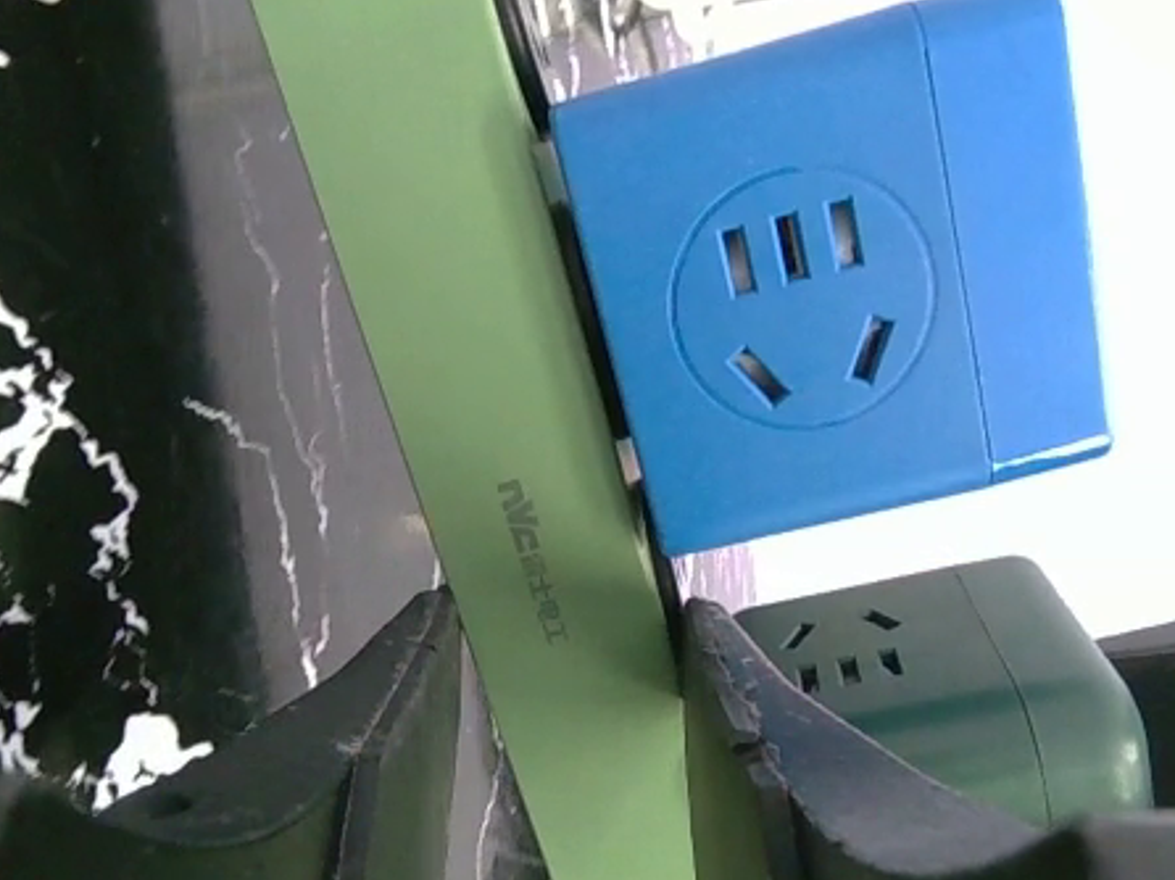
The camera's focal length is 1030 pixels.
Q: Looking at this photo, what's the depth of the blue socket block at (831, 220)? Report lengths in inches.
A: ~4.7 inches
